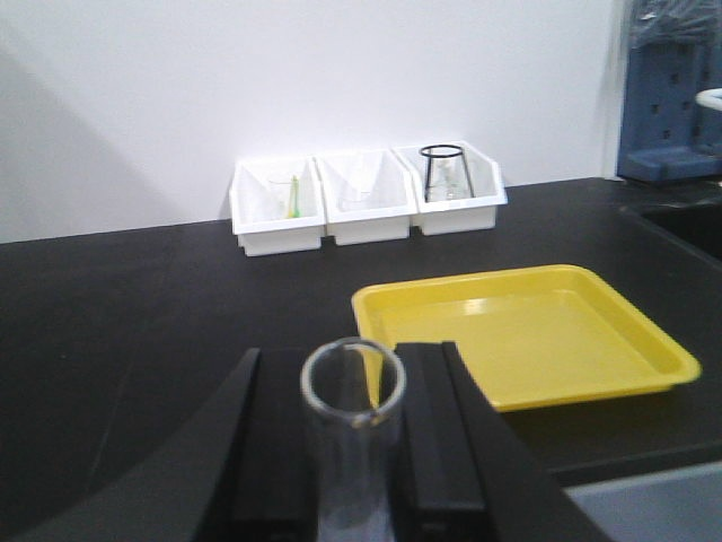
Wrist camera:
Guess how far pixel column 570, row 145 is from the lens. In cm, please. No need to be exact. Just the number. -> 120
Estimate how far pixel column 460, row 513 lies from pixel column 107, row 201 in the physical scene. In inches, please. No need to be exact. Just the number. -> 46
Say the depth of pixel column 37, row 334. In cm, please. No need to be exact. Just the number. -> 78
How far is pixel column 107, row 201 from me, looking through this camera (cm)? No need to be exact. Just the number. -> 111
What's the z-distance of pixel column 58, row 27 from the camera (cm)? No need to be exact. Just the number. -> 98
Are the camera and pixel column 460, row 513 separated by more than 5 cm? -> yes
